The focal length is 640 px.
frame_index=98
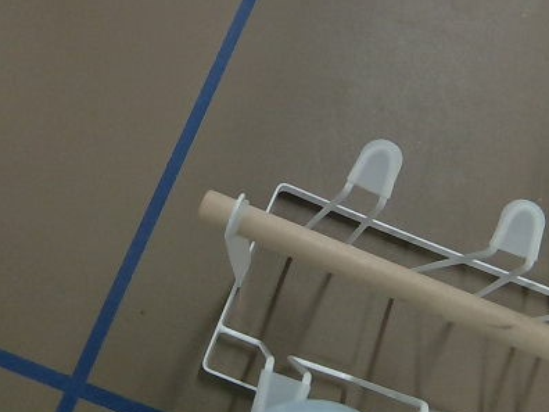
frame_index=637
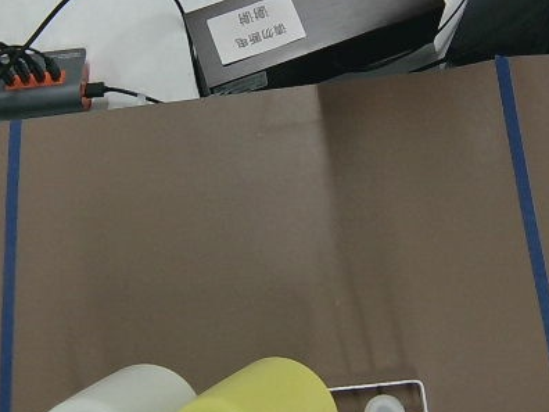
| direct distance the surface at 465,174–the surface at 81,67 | 0.381m |
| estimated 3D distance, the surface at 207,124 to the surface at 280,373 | 0.233m |
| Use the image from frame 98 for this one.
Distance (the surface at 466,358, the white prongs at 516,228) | 0.164m |
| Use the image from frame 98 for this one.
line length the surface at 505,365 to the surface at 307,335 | 0.130m |
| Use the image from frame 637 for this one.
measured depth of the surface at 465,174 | 0.494m |
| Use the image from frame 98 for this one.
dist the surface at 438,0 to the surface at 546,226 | 0.188m |
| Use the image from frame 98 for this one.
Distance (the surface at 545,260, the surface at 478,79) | 0.139m |
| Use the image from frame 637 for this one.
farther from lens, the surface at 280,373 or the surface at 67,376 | the surface at 67,376 |
